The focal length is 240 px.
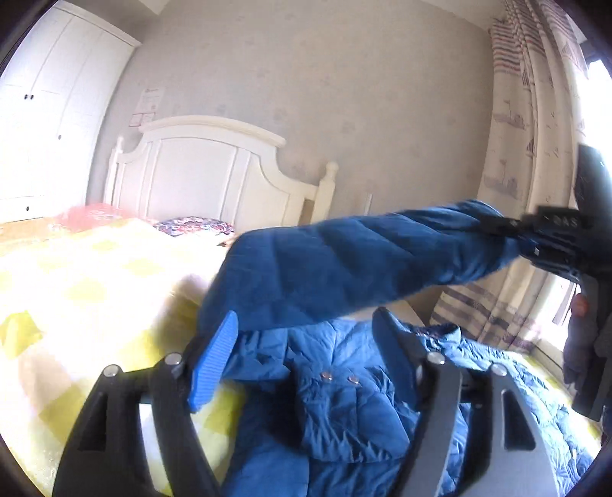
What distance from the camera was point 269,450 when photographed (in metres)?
0.137

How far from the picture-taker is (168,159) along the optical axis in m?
1.124

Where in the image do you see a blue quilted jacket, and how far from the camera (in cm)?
[344, 413], 17.3 cm

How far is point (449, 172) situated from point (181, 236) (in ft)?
4.128

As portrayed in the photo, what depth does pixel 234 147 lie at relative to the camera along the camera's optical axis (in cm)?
107.5

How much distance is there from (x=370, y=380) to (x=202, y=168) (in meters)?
1.222

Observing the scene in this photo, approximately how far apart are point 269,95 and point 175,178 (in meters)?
0.685

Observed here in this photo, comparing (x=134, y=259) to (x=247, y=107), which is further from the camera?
(x=247, y=107)

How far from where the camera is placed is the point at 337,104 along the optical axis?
1.025 meters

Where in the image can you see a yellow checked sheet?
(77, 306)

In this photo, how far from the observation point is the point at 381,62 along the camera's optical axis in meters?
0.943

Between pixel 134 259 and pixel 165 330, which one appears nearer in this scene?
pixel 165 330

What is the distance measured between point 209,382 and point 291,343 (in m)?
0.225

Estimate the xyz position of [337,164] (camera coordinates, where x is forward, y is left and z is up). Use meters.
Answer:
(1.076, -0.153, 0.422)

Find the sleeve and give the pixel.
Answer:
(363, 263)

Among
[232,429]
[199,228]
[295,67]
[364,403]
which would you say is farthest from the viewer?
[295,67]

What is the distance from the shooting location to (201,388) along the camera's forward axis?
0.066 meters

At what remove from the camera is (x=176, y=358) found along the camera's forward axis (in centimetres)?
7.2

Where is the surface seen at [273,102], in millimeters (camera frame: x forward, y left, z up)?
(1060, 168, 786)

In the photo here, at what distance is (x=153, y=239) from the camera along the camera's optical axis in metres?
0.390
